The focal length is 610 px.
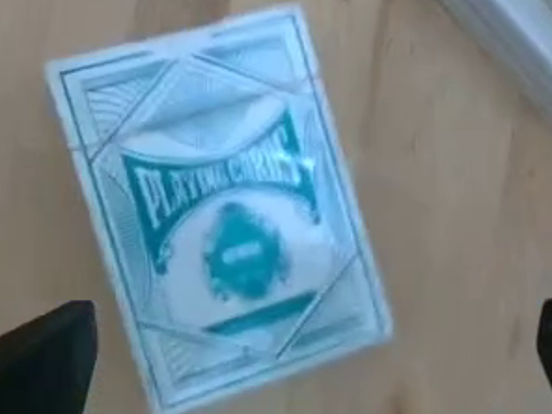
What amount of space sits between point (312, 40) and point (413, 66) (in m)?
0.031

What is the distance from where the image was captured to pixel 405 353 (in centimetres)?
17.7

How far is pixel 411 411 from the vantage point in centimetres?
17.7

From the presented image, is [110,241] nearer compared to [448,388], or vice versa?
[110,241]

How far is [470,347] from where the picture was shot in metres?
0.181

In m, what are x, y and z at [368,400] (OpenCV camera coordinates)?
(0.027, 0.056, 0.174)

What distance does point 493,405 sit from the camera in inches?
7.18

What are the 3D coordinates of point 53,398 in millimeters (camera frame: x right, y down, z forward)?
(-33, 28, 88)

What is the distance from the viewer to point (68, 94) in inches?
5.48

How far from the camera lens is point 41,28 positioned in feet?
0.517

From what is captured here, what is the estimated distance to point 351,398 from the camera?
0.567ft

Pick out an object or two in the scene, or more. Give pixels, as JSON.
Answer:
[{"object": "teal card box", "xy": [219, 206]}]

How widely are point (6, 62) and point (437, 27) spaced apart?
0.122 meters

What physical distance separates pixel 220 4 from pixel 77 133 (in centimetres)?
5.7

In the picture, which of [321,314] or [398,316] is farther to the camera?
[398,316]

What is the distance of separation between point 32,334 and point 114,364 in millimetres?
76

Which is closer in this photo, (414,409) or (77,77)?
(77,77)

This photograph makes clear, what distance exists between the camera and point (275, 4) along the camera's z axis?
0.171m
